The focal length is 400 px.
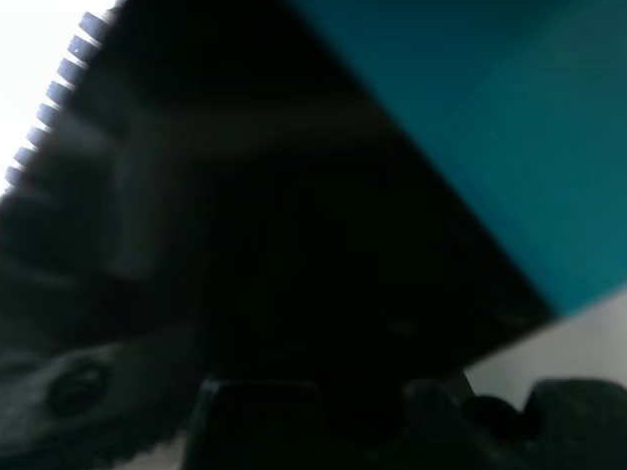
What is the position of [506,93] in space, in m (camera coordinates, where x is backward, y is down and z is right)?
(-0.127, -0.046, 0.062)

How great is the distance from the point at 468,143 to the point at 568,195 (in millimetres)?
48

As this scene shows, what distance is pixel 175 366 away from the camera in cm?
11.9

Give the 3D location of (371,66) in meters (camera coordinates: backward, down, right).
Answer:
(-0.129, -0.055, 0.019)

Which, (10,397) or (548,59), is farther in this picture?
(548,59)

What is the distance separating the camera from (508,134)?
0.13 metres

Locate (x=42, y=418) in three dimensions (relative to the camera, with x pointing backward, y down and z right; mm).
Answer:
(-92, 44, -65)

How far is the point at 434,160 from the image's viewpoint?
131 mm

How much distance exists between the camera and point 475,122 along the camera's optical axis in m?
0.13

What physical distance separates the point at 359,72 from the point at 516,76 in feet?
0.17

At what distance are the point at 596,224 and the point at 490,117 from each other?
103mm

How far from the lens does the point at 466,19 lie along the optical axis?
12.9 cm

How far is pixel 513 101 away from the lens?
0.13 meters

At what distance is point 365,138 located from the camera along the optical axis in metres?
0.13

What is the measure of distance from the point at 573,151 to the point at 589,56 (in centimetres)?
3.4

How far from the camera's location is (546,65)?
12.7 centimetres

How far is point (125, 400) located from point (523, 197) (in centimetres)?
13.5

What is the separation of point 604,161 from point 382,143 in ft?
0.39

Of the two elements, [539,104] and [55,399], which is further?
[539,104]

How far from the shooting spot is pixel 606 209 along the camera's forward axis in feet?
0.61

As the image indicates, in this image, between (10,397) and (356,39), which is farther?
(356,39)
